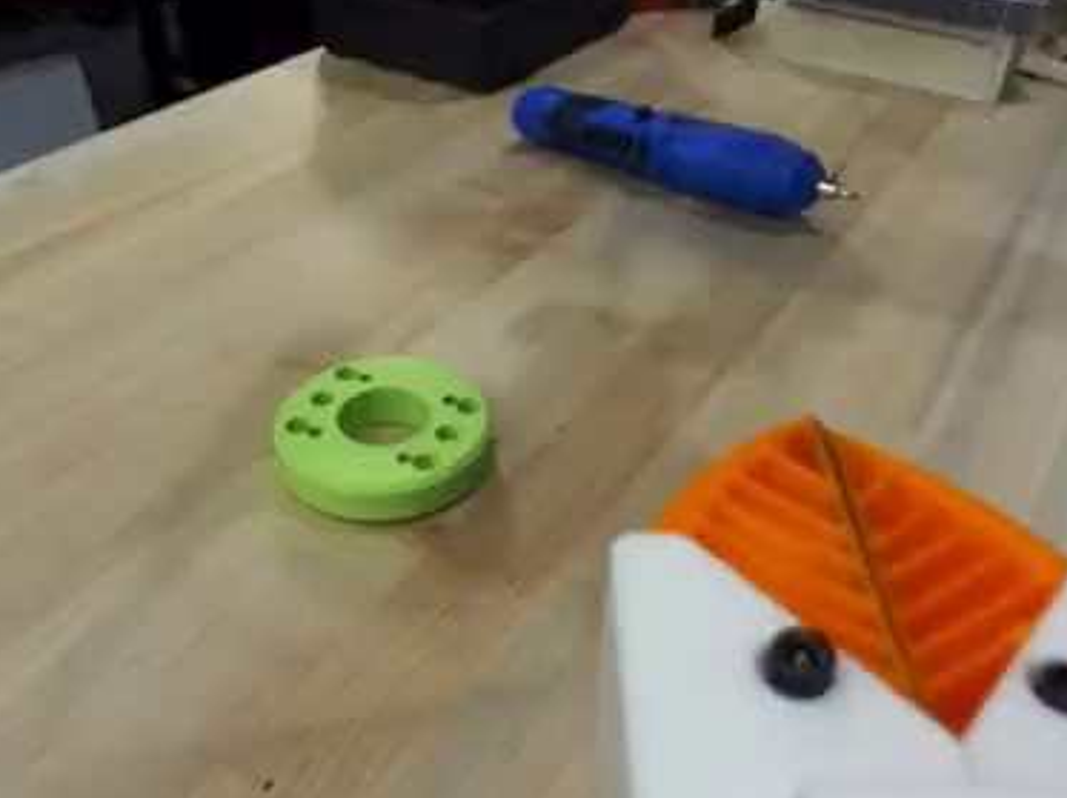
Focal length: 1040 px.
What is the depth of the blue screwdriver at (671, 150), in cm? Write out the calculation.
Real span ≈ 4.4 cm
Endpoints: (663, 186), (681, 114)
Span in the image = √((681 - 663)² + (186 - 114)²) = 74 px
Depth = focal length · real span / span in the image = 1040 · 4.4 / 74 = 61.8 cm
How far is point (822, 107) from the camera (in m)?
0.778
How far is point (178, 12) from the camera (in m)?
2.630
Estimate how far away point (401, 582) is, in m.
0.386
